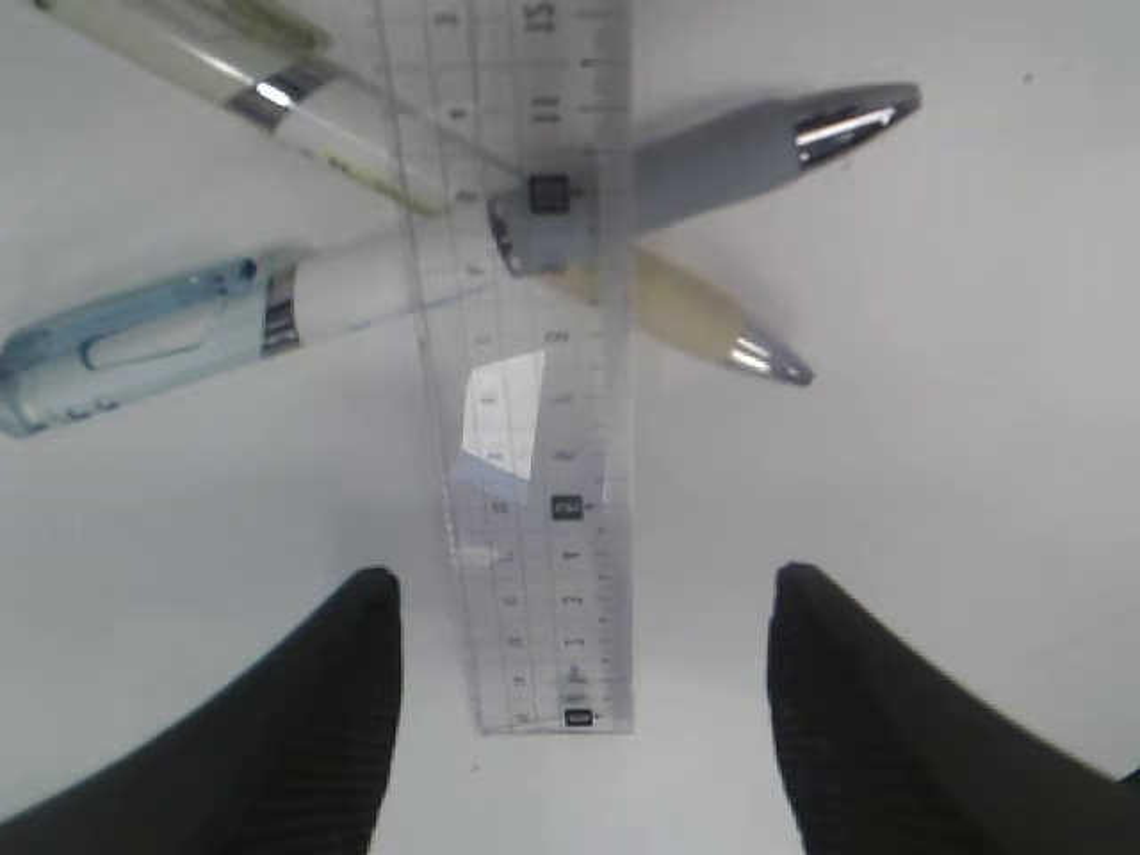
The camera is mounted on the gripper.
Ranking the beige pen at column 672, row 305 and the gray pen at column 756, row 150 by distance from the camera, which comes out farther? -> beige pen
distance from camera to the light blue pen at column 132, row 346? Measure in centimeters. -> 12.9
